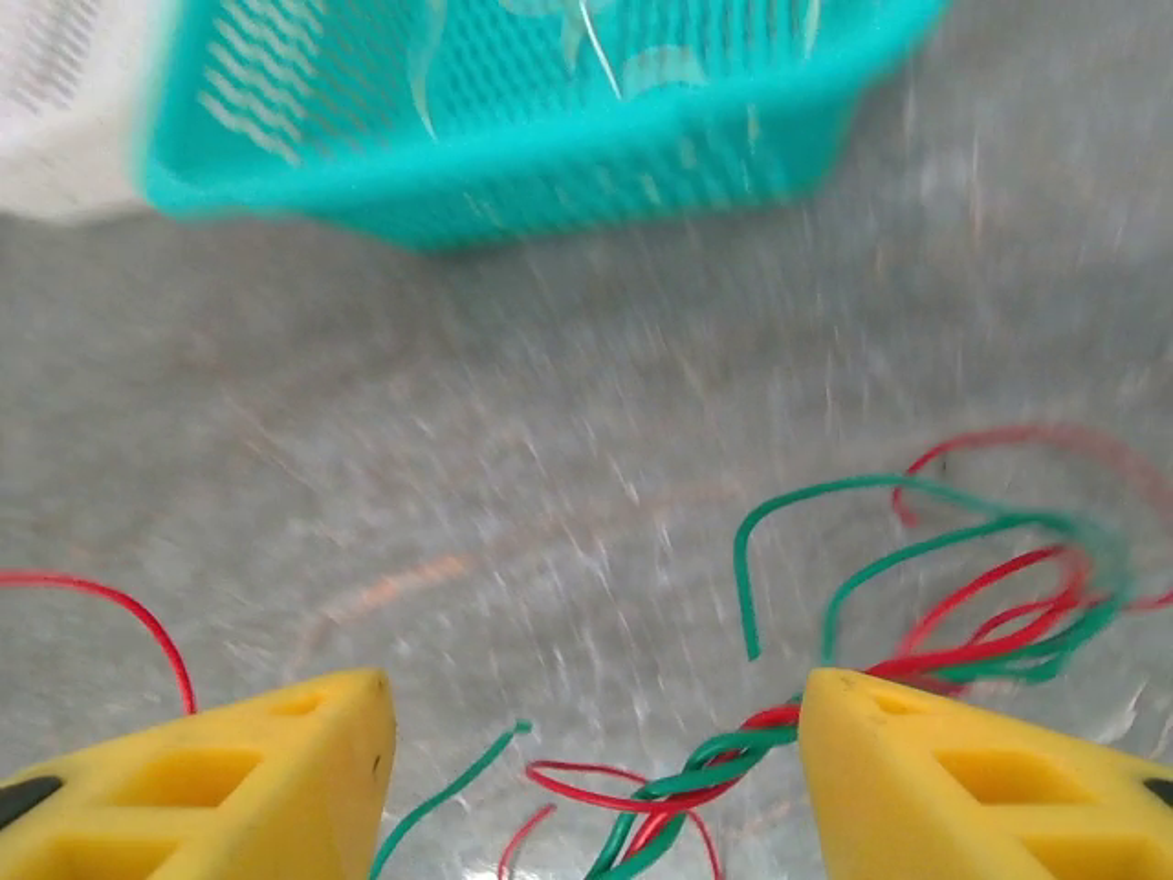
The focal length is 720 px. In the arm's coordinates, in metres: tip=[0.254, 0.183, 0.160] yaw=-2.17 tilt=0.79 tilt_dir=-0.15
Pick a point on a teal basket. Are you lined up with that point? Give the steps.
Teal basket: pixel (422, 123)
Where the gripper would land if lowered vertically: (789, 648)
Error right in the image ≈ -0.153 m
Error up in the image ≈ 0.236 m
Image right, in the arm's axes = (cos(yaw), sin(yaw)) = (cos(-2.17), sin(-2.17)) = (-0.564, -0.826)
Image up, in the arm's axes = (-sin(yaw), cos(yaw)) = (0.826, -0.564)
Move = error right × image right + error up × image up = -0.153 × (-0.564, -0.826) + 0.236 × (0.826, -0.564) = (0.281, -0.007) m
Goal = tip + move = (0.254, 0.183) + (0.281, -0.007) = (0.535, 0.176) m
Distance to move = √(0.281² + (-0.007)²) = 0.281 m
Lined up (within 0.02 m)? 0.281 ≥ 0.02, so no
